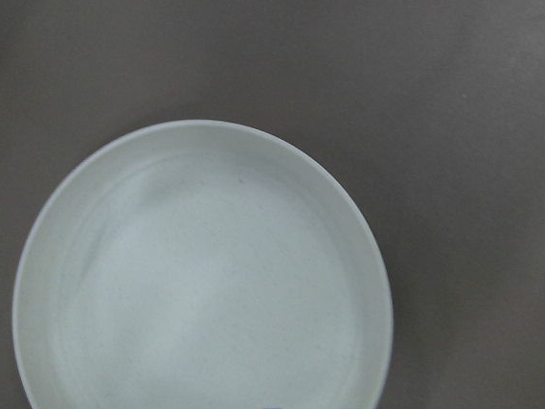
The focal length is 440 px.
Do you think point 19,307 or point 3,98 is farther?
point 3,98

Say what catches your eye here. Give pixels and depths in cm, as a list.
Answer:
- plate (204,282): 25.4 cm

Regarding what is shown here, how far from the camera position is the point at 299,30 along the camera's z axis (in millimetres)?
262

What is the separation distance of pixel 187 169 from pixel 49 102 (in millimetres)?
102

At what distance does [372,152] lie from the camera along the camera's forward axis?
0.822 feet

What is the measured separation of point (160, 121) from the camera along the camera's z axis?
267 millimetres

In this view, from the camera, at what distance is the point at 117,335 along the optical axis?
257 millimetres

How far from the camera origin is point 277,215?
9.88 inches

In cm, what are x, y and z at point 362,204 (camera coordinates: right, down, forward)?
(5.1, 0.0, 24.9)

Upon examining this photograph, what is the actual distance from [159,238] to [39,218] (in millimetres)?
65

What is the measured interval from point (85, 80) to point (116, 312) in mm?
143

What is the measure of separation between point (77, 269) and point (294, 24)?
0.634 ft

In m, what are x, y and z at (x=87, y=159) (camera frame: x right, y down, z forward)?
(-0.103, -0.025, 0.247)

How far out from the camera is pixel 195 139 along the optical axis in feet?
0.820

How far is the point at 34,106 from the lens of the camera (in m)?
0.277

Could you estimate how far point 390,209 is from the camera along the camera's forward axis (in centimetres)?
24.7
